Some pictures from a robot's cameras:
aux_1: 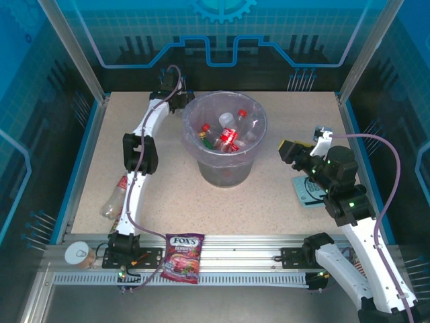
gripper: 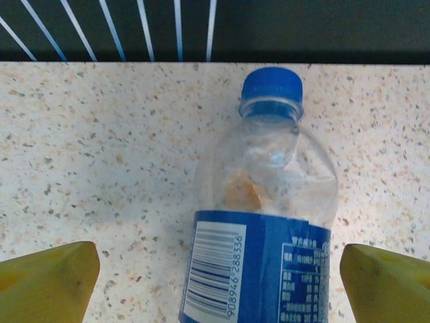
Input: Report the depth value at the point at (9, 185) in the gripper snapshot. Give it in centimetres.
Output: Maybe 14.0 cm.
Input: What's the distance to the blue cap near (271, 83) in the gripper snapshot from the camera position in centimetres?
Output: Its depth is about 12.4 cm.
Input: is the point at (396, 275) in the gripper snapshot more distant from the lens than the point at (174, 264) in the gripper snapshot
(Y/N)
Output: N
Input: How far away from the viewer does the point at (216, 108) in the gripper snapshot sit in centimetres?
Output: I'd estimate 16.2 cm.
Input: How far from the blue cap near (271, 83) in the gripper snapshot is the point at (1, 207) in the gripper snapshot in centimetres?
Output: Roughly 15.3 cm.
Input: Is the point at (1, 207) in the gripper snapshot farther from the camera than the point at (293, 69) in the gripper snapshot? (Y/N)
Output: N
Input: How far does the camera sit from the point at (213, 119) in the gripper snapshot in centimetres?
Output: That's 16.0 cm.
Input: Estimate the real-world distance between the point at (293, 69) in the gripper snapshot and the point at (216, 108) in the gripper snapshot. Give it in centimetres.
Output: Best guess: 6.1 cm.
